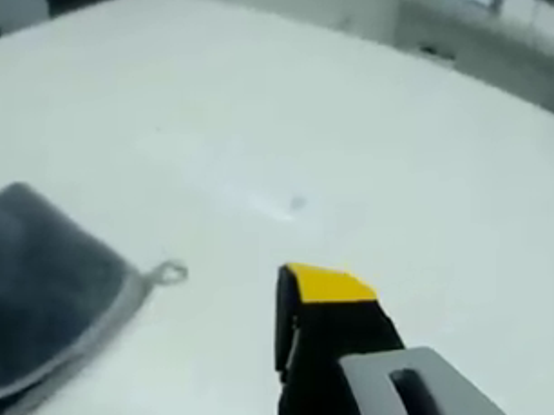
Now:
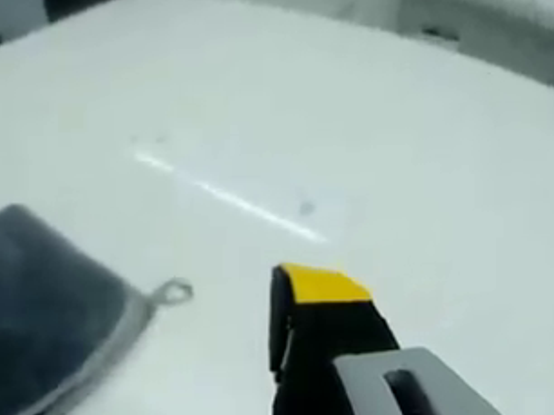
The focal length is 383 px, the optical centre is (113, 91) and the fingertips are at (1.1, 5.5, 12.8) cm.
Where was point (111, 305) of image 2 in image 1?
[109, 282]
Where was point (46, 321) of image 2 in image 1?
[44, 296]
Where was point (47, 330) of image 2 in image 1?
[45, 305]
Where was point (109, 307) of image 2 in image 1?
[107, 284]
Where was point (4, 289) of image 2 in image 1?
[3, 263]
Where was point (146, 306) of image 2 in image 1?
[143, 284]
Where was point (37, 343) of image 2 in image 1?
[34, 316]
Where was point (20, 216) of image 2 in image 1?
[23, 194]
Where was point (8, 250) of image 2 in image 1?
[9, 226]
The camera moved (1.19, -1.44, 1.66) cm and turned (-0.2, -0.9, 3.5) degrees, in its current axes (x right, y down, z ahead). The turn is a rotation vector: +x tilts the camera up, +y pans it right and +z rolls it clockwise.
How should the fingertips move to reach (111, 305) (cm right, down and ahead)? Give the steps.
In image 1: (109, 282)
Lens distortion: too large to triangulate
Depth by eye ≈ 26.0 cm
Right of the camera ≈ -0.1 cm
Down from the camera ≈ 16.3 cm
Offset = (right, down, depth) - fingertips = (-0.1, 16.3, 26.0) - (1.1, 5.5, 12.8) = (-1.2, 10.8, 13.2) cm
Between the fingers? no
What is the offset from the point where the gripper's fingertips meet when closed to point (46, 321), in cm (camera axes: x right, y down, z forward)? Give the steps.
In image 1: (44, 296)
Lens distortion: too large to triangulate
Depth by eye ≈ 25.0 cm
Right of the camera ≈ -5.1 cm
Down from the camera ≈ 17.5 cm
Offset = (right, down, depth) - fingertips = (-5.1, 17.5, 25.0) - (1.1, 5.5, 12.8) = (-6.2, 12.0, 12.2) cm
Between the fingers? no
